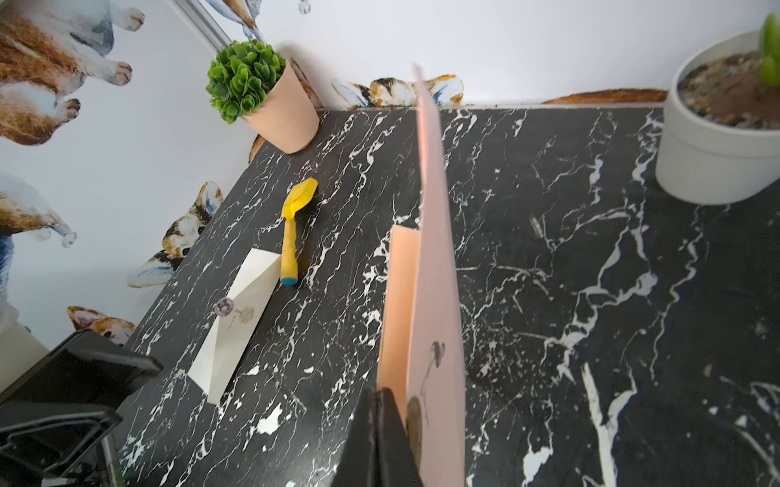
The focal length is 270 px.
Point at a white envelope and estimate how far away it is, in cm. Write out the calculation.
Pixel: (228, 337)
Edge pixels: (220, 316), (253, 333)
Size in the image = sqrt((253 - 220)**2 + (333 - 316)**2) = 37 px
Physical size ~ 5.2 cm
Distance = focal length * physical size / size in the image = 270 * 5.2 / 37 = 37.9 cm
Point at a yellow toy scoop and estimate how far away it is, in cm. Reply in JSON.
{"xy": [302, 191], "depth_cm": 48.6}
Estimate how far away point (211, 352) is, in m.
0.442
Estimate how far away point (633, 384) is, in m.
0.205
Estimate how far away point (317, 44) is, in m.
0.497
